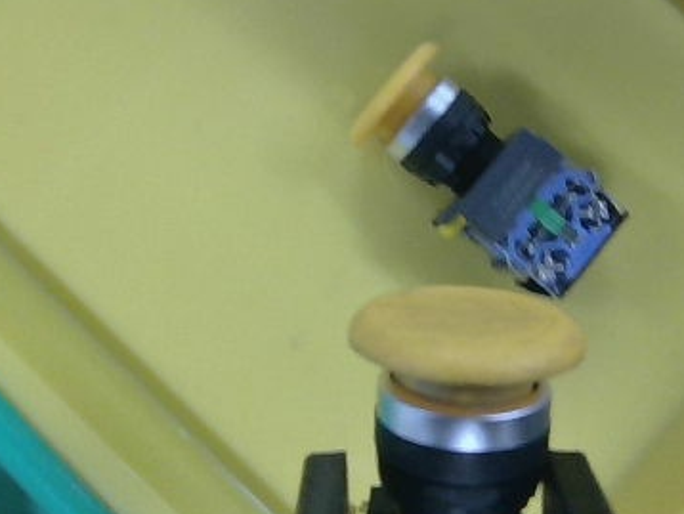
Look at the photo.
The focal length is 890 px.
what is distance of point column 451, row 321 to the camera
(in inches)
5.9
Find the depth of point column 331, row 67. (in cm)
28.0
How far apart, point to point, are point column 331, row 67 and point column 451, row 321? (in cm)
14.9
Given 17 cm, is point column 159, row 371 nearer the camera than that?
No
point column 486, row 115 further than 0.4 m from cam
No
